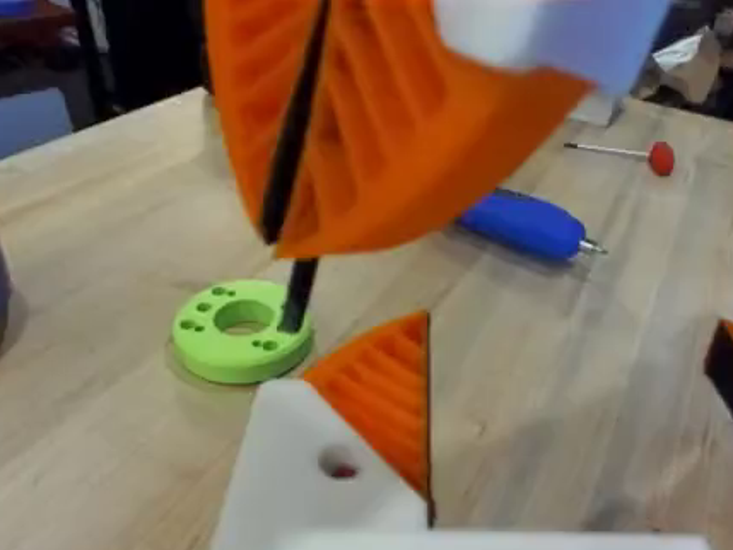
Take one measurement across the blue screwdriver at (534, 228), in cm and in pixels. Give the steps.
Real size ≈ 4.7 cm
Edges: (526, 253), (544, 200)
Apparent size = √((544 − 526)² + (253 − 200)²) = 56 px
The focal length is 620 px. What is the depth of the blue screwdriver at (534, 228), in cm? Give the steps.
Depth = focal length × real size ÷ apparent size = 620 × 4.7 ÷ 56 = 52.0 cm
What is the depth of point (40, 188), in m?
0.555
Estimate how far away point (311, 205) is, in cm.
12.9
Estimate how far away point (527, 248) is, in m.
0.526
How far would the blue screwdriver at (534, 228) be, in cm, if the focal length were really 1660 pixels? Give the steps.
Depth = focal length × real size ÷ apparent size = 1660 × 4.7 ÷ 56 = 139.3 cm
